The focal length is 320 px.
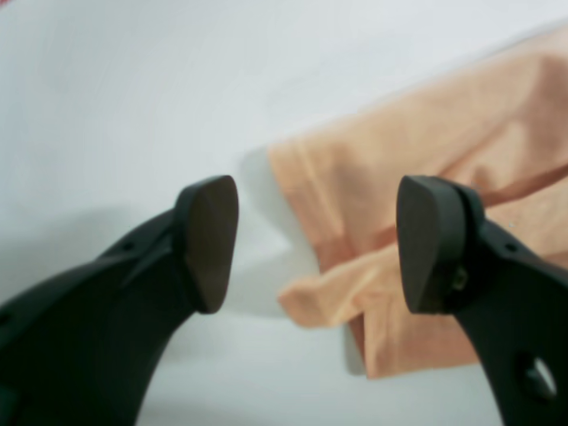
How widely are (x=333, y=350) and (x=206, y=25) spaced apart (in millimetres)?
203

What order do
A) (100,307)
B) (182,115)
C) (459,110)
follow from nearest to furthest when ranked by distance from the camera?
(100,307) → (459,110) → (182,115)

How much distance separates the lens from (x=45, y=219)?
0.791 ft

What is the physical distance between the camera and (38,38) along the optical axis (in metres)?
0.219

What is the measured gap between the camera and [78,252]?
0.780ft

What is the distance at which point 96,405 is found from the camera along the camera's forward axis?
2.59 inches

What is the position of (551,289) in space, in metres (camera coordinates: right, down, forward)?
(0.051, 0.015, 0.055)

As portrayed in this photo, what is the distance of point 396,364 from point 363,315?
1.35 inches

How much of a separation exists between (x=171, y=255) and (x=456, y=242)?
0.223 ft

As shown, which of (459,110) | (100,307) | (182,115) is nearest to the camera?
(100,307)

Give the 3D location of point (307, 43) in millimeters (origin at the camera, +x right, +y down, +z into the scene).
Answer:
(13, -90, 172)

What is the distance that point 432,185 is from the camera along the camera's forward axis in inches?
3.18

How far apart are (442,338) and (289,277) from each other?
0.309ft

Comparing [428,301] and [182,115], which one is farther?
[182,115]

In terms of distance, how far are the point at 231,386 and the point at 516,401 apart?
0.193 meters

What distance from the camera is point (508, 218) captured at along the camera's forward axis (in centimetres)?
13.7

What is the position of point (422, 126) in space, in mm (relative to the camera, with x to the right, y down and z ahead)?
(67, -42, 149)

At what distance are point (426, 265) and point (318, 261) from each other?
10.7cm

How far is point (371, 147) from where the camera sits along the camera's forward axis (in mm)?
156

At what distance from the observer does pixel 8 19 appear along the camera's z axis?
8.79 inches

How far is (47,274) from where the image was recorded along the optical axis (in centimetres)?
25.0

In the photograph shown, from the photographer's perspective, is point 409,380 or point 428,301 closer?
point 428,301

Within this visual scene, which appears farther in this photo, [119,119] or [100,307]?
[119,119]
